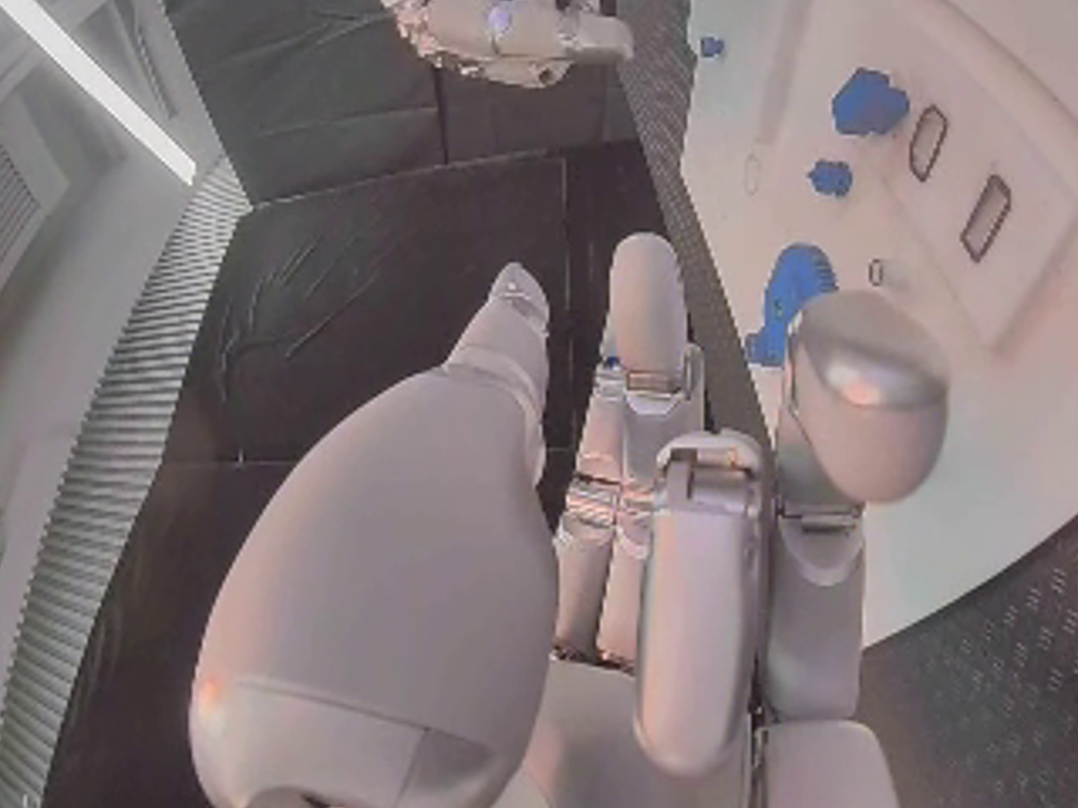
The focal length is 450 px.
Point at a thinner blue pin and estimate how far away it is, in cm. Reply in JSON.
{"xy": [803, 274], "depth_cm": 21.5}
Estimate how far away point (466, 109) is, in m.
1.11
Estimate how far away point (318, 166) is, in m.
1.23
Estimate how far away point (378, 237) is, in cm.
114.9
